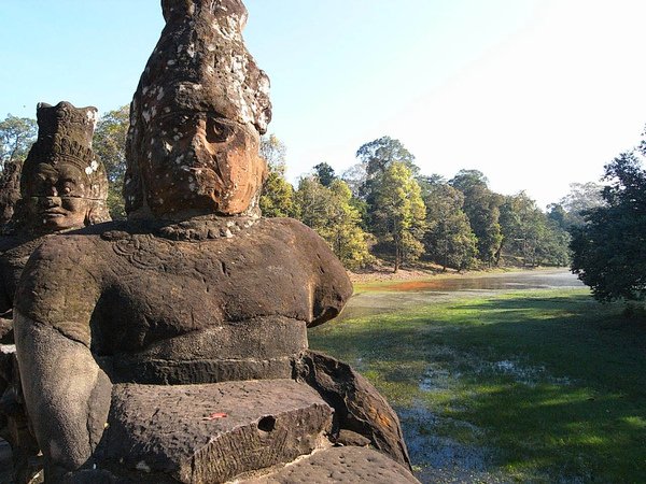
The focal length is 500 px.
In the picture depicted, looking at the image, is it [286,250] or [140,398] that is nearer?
[140,398]

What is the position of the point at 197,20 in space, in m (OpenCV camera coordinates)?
(-0.54, -0.94, 2.12)

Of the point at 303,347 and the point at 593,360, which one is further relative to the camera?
the point at 593,360

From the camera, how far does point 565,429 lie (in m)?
6.67

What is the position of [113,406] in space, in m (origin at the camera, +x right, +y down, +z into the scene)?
(-0.70, 0.55, 1.66)

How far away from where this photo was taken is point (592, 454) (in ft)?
19.3

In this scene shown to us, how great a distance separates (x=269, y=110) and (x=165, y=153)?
62 centimetres

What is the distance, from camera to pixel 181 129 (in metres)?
2.02

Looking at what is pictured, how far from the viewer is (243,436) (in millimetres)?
1517

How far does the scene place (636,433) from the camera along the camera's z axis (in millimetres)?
6465

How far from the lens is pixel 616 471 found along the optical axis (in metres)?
5.45

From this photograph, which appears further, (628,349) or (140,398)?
(628,349)

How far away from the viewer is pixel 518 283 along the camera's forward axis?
33.3 metres

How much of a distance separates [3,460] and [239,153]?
3.30m

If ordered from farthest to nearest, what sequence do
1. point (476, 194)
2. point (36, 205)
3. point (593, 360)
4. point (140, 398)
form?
point (476, 194), point (593, 360), point (36, 205), point (140, 398)

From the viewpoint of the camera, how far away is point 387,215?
40219 millimetres

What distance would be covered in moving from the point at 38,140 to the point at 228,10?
10.3 ft

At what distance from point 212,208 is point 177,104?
1.43ft

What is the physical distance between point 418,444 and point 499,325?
9038mm

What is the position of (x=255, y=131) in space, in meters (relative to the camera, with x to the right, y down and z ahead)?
(-0.31, -0.51, 2.28)

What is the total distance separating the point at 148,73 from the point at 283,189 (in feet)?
69.4

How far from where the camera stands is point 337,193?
33781 millimetres

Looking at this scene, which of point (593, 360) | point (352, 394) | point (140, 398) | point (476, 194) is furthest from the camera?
point (476, 194)
